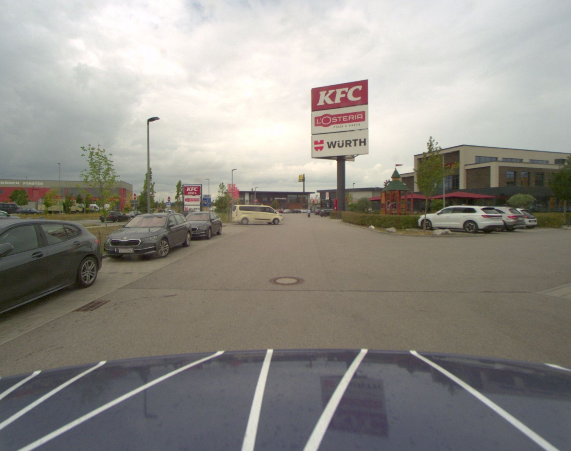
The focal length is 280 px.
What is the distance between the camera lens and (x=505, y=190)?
28.1m

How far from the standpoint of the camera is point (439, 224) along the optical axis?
19227 mm

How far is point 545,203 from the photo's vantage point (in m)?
29.5

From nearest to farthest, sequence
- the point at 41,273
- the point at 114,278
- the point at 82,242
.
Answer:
1. the point at 41,273
2. the point at 82,242
3. the point at 114,278

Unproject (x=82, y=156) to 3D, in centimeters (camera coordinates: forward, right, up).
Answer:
(1462, -1130, 382)

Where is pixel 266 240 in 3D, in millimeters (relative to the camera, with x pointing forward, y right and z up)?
(14243, -1049, -775)

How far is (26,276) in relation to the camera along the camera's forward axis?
13.4ft

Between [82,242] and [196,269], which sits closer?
[82,242]

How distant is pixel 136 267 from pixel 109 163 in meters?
10.3

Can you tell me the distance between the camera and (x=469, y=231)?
1757cm

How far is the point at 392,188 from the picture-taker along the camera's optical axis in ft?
82.8

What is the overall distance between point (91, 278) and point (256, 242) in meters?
8.78

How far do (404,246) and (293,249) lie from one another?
487 cm

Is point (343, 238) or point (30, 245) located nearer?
point (30, 245)

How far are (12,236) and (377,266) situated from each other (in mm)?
7991

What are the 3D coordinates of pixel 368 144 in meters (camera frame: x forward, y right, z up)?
(38.97, 11.43, 11.36)

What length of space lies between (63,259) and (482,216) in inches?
778

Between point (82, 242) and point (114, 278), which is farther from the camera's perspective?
point (114, 278)

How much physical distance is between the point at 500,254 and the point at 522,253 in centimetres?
96

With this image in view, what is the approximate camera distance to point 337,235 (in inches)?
675

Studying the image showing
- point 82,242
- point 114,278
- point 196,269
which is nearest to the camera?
point 82,242

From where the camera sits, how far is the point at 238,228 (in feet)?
76.7

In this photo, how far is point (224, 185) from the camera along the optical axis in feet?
138
